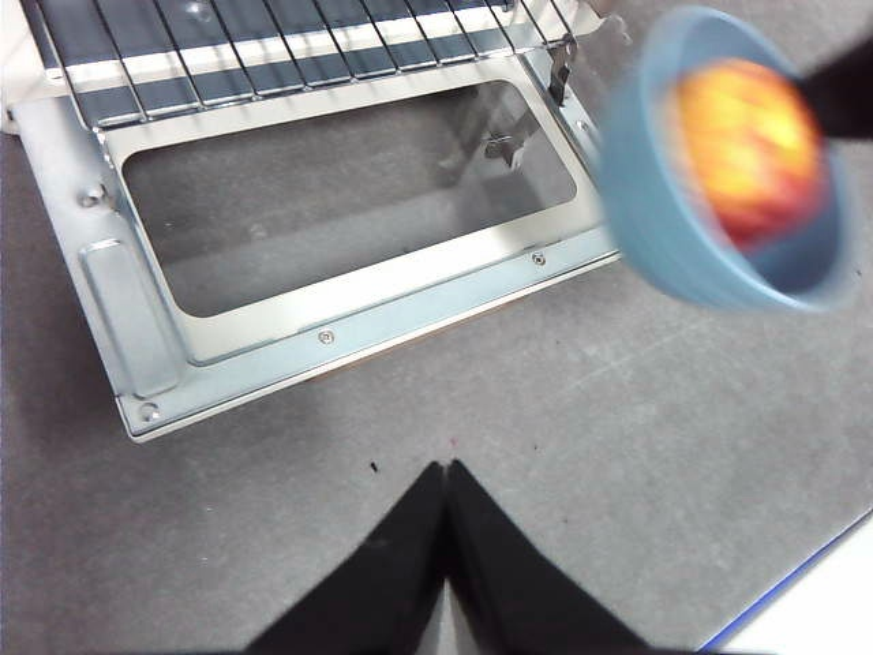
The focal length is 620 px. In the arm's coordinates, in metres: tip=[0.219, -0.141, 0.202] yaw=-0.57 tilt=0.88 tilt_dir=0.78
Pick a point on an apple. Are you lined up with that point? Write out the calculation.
Apple: at (750, 135)
Spot straight below the gripper: (343, 582)
Gap right in the picture ≈ 0.126 m
Gap up in the picture ≈ 0.146 m
Picture right, in the arm's axes = (cos(yaw), sin(yaw)) = (cos(-0.57), sin(-0.57)) = (0.842, -0.540)
Picture up, in the arm's axes = (-sin(yaw), cos(yaw)) = (0.540, 0.842)
Move = gap right · picture right + gap up · picture up = 0.126 · (0.842, -0.540) + 0.146 · (0.540, 0.842) = (0.185, 0.055) m
New position = tip + move = (0.219, -0.141) + (0.185, 0.055) = (0.404, -0.086) m
Distance to move = √(0.185² + 0.055²) = 0.193 m
Lined up (within 0.02 m)? 0.193 ≥ 0.02, so no
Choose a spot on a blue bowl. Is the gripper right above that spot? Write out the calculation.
Blue bowl: at (801, 272)
Spot straight below the gripper: (343, 582)
Gap right in the picture ≈ 0.167 m
Gap up in the picture ≈ 0.112 m
Picture right, in the arm's axes = (cos(yaw), sin(yaw)) = (cos(-0.57), sin(-0.57)) = (0.842, -0.540)
Picture up, in the arm's axes = (-sin(yaw), cos(yaw)) = (0.540, 0.842)
Move = gap right · picture right + gap up · picture up = 0.167 · (0.842, -0.540) + 0.112 · (0.540, 0.842) = (0.201, 0.004) m
New position = tip + move = (0.219, -0.141) + (0.201, 0.004) = (0.420, -0.137) m
Distance to move = √(0.201² + 0.004²) = 0.201 m
Lined up (within 0.02 m)? 0.201 ≥ 0.02, so no
